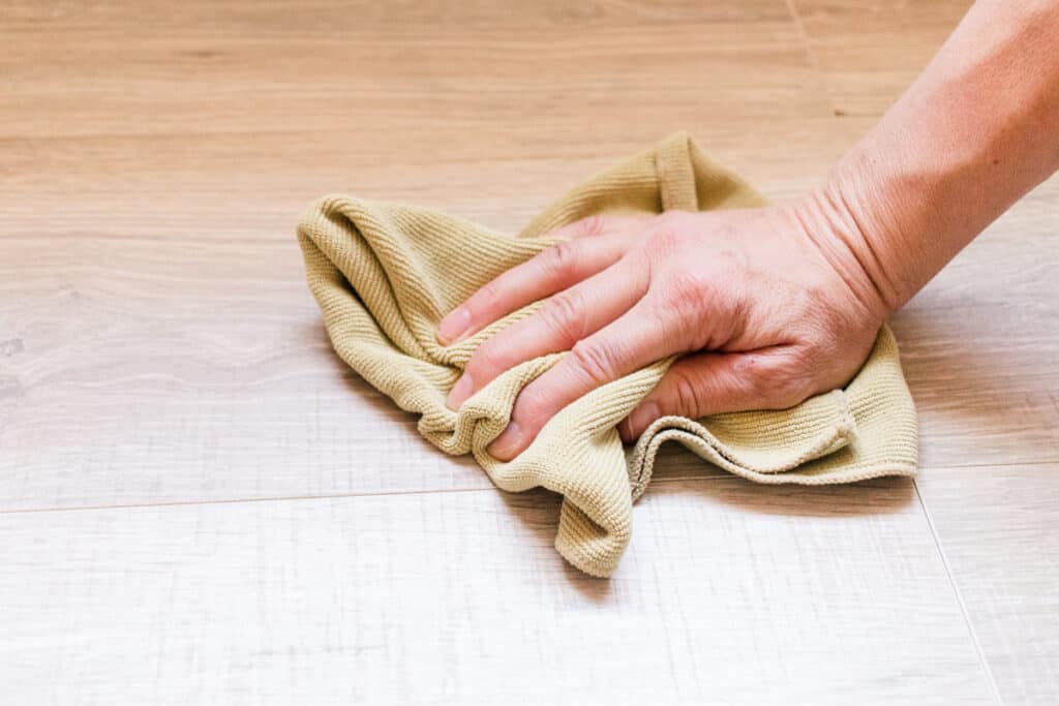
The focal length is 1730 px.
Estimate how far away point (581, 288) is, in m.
0.679
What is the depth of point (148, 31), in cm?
83.6
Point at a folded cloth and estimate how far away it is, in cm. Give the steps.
Location: (581, 442)
Edges: (306, 265), (912, 472)
Apparent size = sqrt((912 - 306)^2 + (472 - 265)^2) = 640 px
Real size: about 25.0 cm
Depth = focal length * real size / apparent size = 1730 * 25.0 / 640 = 67.6 cm
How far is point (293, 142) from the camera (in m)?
0.786
